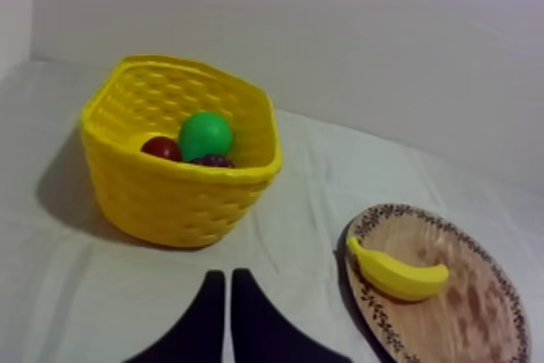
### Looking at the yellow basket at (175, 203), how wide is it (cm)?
17.6

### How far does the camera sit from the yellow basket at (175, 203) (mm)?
303

